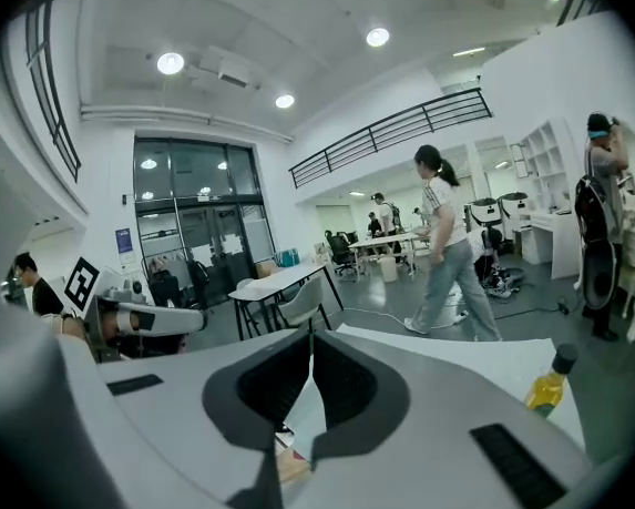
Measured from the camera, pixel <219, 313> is 3.06 meters away.
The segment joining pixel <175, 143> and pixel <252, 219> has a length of 2.85 meters.
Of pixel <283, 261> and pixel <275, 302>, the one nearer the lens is pixel <275, 302>.
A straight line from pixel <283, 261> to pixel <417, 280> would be 2.78 meters long.
